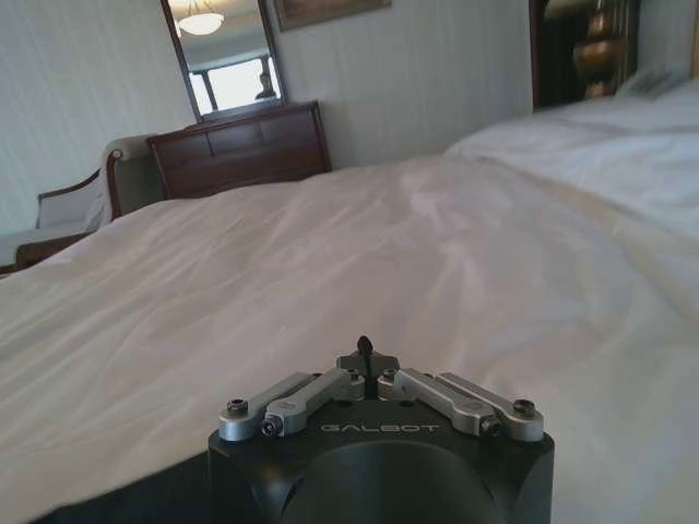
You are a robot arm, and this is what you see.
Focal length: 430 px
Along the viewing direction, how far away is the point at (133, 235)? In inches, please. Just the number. 43.9
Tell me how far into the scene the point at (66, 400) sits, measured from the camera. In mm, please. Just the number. 397
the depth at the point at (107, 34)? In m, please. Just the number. 3.016
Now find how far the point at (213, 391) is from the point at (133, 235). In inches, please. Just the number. 34.9
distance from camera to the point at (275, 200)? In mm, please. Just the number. 1134
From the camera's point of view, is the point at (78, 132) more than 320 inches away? no
